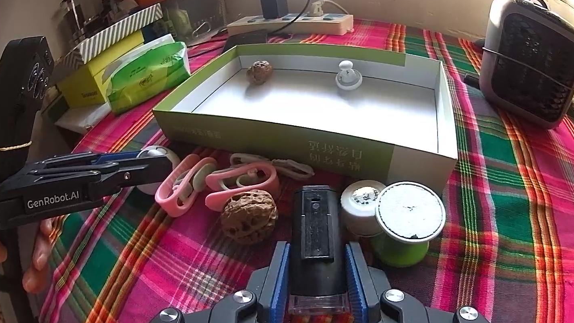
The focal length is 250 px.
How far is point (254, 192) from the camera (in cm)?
13.1
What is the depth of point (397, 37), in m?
0.361
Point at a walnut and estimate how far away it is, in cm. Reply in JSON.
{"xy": [248, 219], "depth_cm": 12.1}
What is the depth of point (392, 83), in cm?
23.3
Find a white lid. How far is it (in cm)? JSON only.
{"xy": [409, 212], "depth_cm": 10.6}
